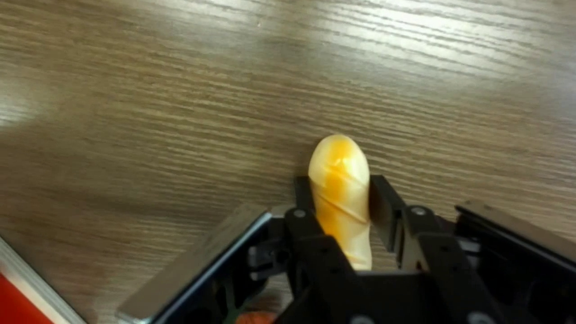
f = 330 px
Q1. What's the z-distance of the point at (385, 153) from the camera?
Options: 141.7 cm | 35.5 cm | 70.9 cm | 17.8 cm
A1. 17.8 cm

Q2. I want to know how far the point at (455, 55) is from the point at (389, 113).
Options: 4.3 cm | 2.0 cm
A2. 4.3 cm

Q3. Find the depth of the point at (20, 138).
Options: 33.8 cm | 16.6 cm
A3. 16.6 cm

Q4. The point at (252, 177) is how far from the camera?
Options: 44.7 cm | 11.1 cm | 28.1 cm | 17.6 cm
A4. 17.6 cm

